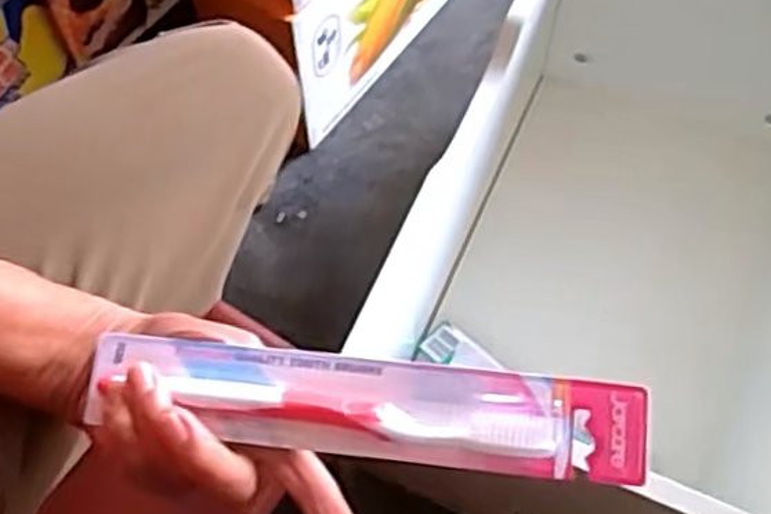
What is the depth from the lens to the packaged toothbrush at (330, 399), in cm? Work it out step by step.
Edges: (88, 381), (647, 438)
True size across the view ≈ 23.7 cm
Size in pixels = √((647 - 88)² + (438 - 381)²) = 562 px
Focal length ≈ 900 px
Depth = focal length × true size / size in pixels = 900 × 23.7 / 562 = 38.0 cm
